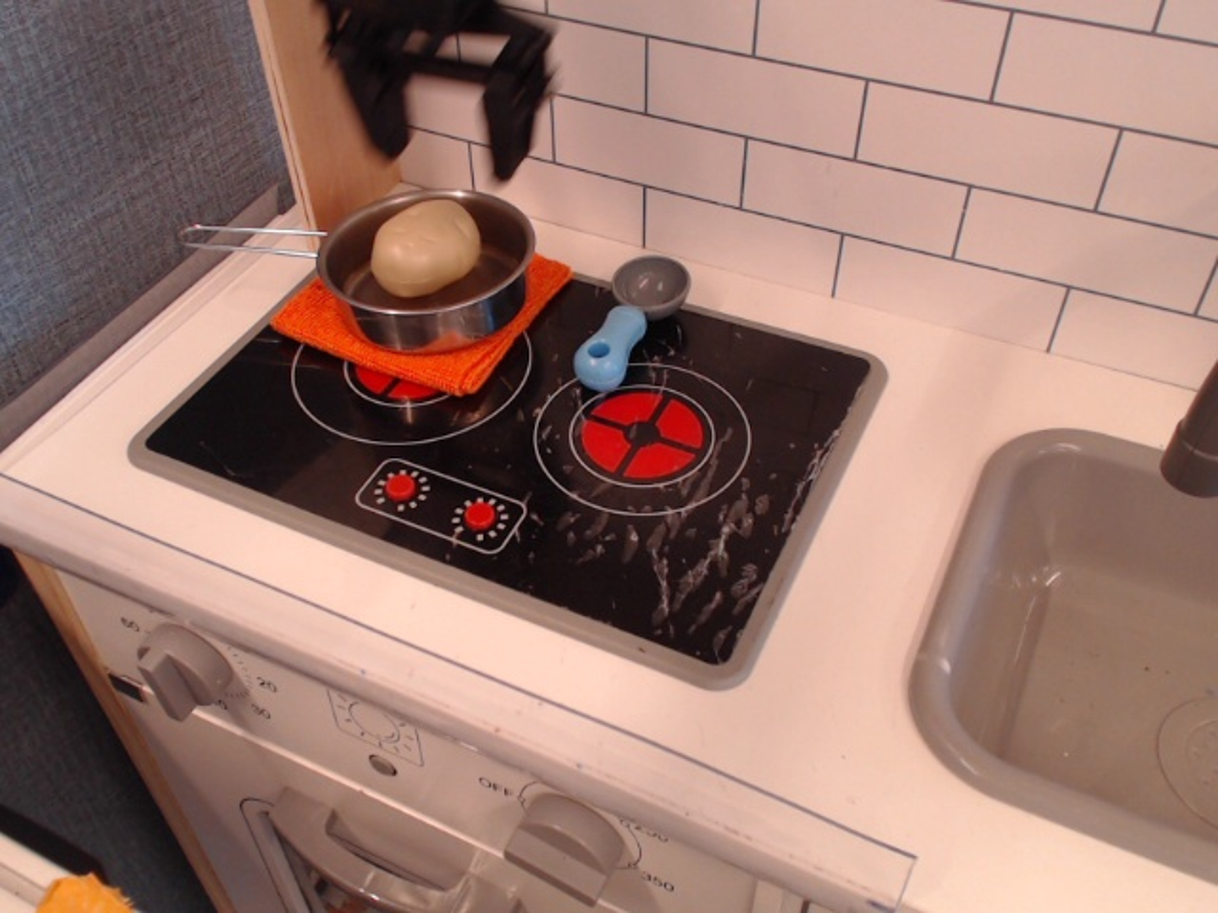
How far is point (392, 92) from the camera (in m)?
0.51
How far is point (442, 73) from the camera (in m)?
0.48
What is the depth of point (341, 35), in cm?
48.6
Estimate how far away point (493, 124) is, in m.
0.47
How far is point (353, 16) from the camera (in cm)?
46.9
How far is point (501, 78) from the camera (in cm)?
46.1
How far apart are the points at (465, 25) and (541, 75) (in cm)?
3.5
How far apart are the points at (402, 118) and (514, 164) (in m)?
0.07
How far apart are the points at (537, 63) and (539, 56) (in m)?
0.003
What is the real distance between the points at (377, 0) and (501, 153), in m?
0.08
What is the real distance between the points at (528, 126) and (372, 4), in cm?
8.0
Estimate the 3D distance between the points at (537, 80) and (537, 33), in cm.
1.9
